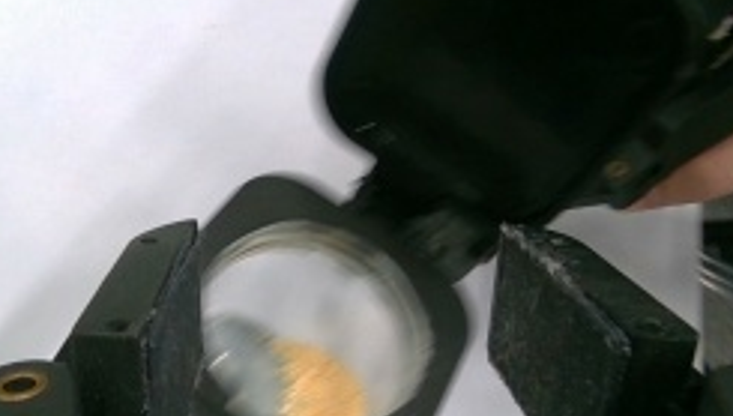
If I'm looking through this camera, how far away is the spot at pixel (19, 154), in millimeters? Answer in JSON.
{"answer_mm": 246}
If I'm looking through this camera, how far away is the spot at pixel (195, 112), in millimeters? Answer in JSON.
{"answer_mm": 293}
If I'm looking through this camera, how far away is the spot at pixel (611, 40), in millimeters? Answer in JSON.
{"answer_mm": 156}
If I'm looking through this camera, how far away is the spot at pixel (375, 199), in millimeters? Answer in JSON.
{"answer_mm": 195}
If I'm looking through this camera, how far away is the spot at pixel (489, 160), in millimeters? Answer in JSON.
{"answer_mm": 182}
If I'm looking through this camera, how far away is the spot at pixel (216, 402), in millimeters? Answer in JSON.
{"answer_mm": 139}
